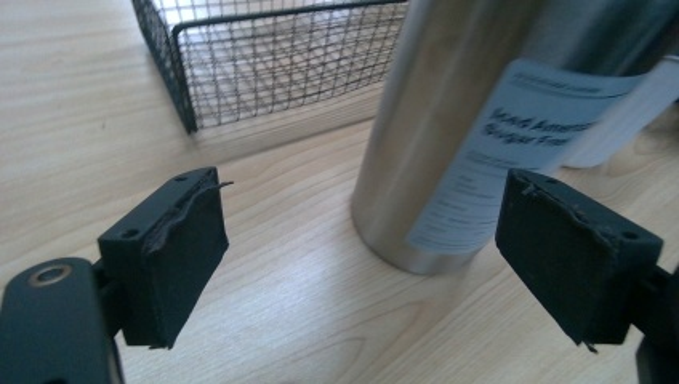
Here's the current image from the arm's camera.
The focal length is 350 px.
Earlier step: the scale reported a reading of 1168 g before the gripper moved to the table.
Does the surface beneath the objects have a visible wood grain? Yes, it does.
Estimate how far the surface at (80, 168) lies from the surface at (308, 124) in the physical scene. approximately 15.5 centimeters
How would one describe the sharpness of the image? The image is somewhat blurry, and the smaller printed text cannot be read.
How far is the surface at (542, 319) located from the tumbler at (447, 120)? approximately 14.2 centimeters
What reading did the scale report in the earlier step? 1168 g
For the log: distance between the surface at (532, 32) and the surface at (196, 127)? approximately 21.0 centimeters
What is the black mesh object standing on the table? A wire basket
